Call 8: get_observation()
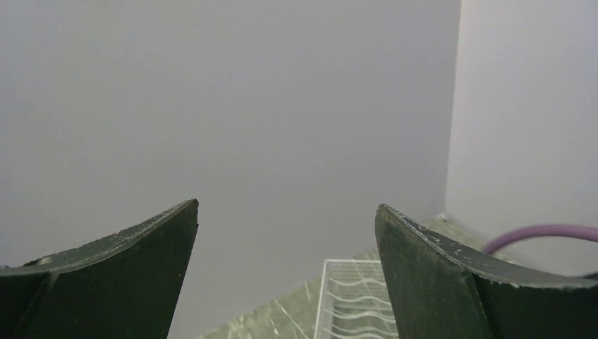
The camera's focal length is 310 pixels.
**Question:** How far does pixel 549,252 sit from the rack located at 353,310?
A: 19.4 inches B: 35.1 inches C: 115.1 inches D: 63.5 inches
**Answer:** A

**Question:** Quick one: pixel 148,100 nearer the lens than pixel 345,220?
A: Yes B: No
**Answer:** A

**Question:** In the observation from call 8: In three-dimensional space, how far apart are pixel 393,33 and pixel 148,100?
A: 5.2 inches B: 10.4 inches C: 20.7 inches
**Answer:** C

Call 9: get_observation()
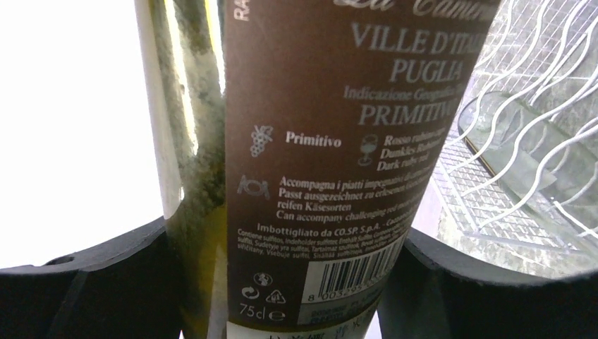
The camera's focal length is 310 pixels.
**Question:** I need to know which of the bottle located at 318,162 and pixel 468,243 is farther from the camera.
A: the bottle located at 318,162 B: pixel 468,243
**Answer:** B

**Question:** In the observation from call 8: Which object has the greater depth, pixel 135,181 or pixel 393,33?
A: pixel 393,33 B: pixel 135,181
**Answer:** A

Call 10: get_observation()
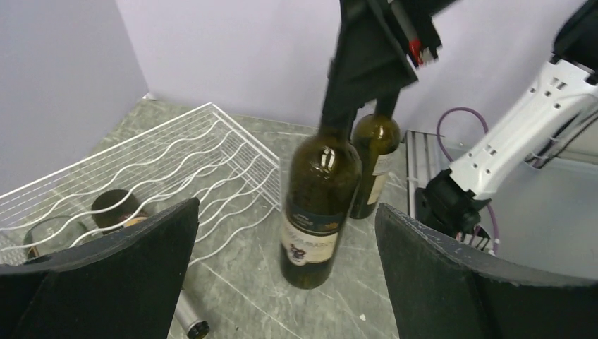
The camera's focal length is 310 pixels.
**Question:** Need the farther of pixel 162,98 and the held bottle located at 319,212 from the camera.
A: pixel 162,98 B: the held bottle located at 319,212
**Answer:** A

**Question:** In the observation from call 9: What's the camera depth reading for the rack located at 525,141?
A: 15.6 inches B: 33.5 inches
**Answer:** A

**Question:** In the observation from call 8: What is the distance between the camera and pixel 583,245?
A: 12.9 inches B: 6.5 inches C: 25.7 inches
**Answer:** C

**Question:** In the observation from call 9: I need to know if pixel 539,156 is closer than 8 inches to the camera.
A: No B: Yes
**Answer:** A

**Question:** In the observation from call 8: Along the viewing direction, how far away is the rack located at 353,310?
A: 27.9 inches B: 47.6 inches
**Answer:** A

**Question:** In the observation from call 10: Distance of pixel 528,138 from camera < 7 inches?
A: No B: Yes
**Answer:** A

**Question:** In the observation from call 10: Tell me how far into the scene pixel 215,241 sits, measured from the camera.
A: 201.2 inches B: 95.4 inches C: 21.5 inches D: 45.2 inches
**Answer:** C

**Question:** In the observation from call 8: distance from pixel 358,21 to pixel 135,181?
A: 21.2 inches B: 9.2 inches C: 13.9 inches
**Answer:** A

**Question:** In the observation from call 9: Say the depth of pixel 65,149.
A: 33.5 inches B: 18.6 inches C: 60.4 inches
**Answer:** B

